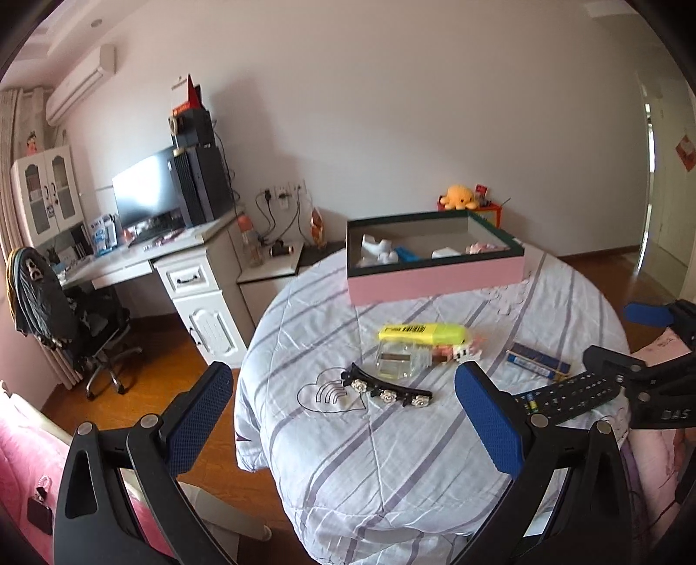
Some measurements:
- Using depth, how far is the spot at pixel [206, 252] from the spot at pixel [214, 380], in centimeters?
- That's roughly 102.2 centimeters.
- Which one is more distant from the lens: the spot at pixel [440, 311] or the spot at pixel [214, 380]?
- It's the spot at pixel [440, 311].
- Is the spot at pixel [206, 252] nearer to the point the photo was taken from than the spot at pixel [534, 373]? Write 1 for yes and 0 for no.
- 0
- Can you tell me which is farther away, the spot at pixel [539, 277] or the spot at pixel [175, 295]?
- Looks like the spot at pixel [175, 295].
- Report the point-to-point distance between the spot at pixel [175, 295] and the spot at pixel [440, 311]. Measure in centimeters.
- Roughly 114.2 centimeters in a straight line.
